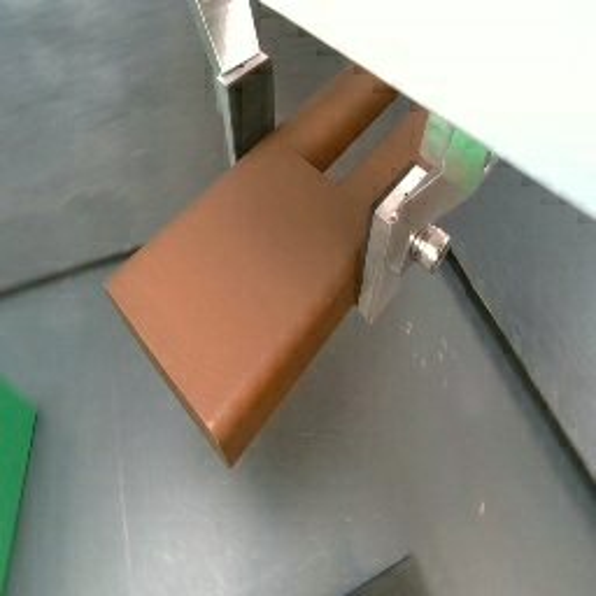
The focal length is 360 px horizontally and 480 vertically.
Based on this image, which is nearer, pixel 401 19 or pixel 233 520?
pixel 401 19

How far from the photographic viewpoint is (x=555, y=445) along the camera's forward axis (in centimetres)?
21.9

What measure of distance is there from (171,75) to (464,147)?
22.8 cm

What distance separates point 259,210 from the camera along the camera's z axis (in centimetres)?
13.2

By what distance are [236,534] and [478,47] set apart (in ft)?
0.640

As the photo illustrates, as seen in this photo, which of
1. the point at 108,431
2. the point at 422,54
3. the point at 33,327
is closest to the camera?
the point at 422,54

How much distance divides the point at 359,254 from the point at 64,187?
0.745 ft

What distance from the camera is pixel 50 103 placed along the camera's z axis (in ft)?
0.795

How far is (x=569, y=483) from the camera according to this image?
0.210 m

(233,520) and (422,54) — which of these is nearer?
(422,54)

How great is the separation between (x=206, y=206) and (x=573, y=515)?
0.233 m

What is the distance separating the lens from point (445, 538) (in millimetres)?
196

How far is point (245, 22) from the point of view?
137 millimetres

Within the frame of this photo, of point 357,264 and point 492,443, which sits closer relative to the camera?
point 357,264

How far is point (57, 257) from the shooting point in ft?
0.846

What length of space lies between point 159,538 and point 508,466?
0.202m

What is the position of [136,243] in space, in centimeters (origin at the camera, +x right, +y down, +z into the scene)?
(-11.6, -3.1, 27.0)

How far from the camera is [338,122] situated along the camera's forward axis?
0.163 metres

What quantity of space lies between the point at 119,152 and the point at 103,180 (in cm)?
1.9

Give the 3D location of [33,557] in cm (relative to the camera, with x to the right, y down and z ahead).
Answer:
(-13.5, 10.2, 18.8)

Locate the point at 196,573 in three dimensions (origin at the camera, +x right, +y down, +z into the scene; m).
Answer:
(-0.049, 0.107, 0.187)

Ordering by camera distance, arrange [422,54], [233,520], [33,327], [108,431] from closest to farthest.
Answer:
1. [422,54]
2. [233,520]
3. [108,431]
4. [33,327]

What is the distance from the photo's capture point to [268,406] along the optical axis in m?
0.115
